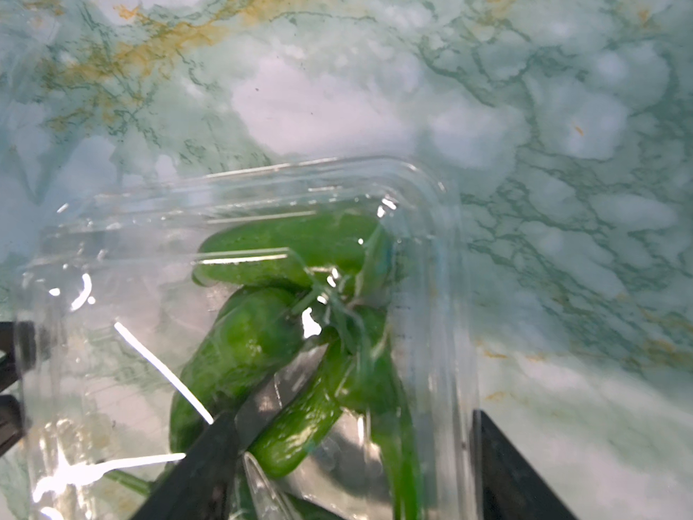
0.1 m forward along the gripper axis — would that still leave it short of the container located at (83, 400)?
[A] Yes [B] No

B

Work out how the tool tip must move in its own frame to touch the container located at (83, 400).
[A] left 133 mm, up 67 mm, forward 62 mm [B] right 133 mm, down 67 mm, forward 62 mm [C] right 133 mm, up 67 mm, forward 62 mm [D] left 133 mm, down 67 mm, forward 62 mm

D

